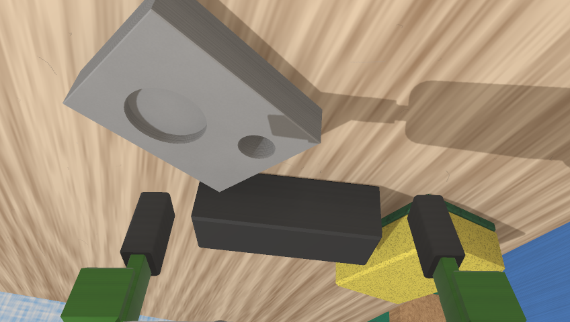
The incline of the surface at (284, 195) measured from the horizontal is 90 degrees.
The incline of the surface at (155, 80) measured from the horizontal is 0 degrees.
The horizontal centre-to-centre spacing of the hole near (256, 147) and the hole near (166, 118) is 4.3cm.
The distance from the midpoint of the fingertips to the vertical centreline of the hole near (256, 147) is 3.6cm.
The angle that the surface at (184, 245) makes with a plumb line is 90 degrees.
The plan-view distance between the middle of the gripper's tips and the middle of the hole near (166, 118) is 6.0cm.
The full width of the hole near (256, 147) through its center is 1.8cm.
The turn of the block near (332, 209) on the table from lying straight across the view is 4 degrees.
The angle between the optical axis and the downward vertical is 54 degrees.
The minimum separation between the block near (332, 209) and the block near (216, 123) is 0.7cm.
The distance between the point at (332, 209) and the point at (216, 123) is 9.0cm.
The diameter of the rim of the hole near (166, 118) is 3.6cm.
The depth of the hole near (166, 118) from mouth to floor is 0.5cm.
